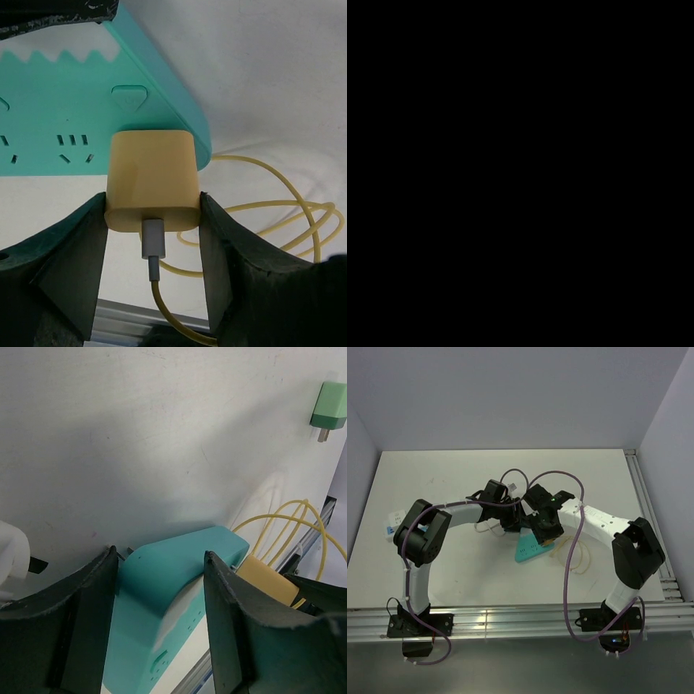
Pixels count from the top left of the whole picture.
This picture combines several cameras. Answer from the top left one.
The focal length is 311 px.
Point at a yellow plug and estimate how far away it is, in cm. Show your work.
Location: (151, 181)
Edges: (107, 181), (198, 181)
Size in pixels = 198 - 107 = 91 px
Actual size ≈ 4.1 cm
Depth = focal length * actual size / size in pixels = 311 * 4.1 / 91 = 14.0 cm
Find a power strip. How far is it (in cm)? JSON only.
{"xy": [47, 123], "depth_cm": 14.6}
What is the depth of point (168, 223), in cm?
13.9
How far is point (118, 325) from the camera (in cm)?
33.6
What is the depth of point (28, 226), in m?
0.24
